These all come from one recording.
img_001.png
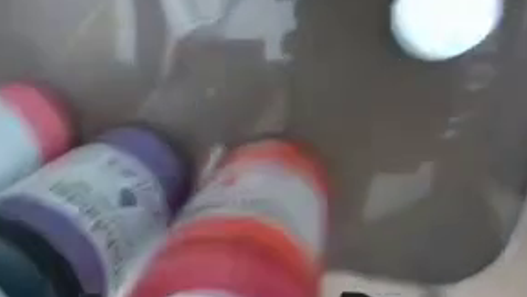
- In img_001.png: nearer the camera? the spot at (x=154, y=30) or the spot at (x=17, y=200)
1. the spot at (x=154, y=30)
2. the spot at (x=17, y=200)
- 2
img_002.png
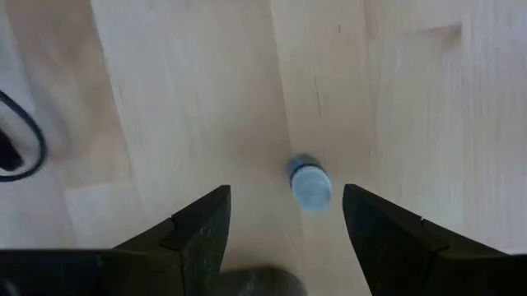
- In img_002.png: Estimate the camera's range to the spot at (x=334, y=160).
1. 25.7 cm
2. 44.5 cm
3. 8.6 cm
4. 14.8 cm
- 4
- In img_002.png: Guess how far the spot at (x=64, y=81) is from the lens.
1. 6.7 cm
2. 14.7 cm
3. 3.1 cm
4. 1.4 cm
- 2
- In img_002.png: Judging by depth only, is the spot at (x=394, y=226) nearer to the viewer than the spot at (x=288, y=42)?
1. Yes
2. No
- 1
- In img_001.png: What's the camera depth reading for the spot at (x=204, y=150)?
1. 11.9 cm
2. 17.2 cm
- 2
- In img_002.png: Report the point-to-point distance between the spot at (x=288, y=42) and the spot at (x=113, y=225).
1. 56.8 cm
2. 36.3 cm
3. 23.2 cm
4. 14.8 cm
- 4
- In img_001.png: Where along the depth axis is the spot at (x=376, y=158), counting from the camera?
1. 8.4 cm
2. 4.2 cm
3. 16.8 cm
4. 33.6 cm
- 3
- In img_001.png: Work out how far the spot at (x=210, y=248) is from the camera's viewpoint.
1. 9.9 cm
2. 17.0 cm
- 1
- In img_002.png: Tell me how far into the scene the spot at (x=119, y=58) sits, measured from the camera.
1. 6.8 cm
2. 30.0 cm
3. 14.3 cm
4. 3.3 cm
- 3
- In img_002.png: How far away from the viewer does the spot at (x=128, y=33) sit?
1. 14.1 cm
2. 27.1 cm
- 1
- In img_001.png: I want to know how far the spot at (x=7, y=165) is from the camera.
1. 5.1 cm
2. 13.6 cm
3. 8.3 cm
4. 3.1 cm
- 2
